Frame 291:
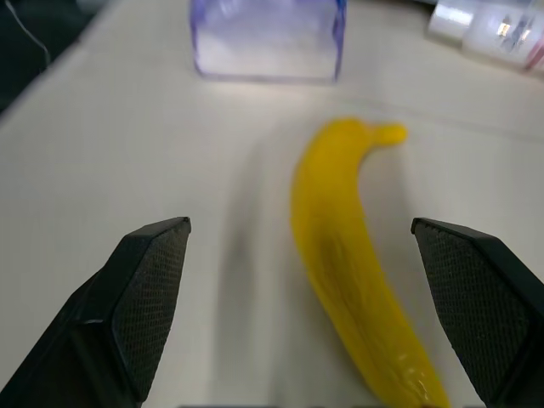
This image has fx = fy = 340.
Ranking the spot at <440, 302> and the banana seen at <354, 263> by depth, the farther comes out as the banana seen at <354, 263>.
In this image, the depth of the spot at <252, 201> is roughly 18.4 cm.
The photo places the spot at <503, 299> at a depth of 6.3 cm.
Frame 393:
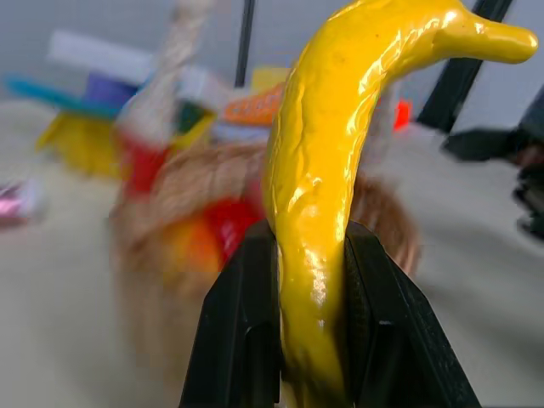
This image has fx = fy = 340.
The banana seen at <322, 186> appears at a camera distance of 7.8 cm.
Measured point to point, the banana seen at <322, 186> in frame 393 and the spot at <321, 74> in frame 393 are 3.0 cm apart.
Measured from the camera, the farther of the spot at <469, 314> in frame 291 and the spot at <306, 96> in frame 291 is the spot at <306, 96> in frame 291.
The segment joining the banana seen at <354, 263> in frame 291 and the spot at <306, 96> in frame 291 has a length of 14.4 cm.
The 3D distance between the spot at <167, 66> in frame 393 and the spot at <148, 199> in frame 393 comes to 6.8 cm.
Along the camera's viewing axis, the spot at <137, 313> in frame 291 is 6.5 cm out.
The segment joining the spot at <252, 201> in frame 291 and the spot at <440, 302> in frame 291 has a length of 11.5 cm.
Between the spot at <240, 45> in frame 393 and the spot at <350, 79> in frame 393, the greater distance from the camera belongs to the spot at <240, 45> in frame 393.
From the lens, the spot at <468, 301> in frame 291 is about 7.4 cm away.
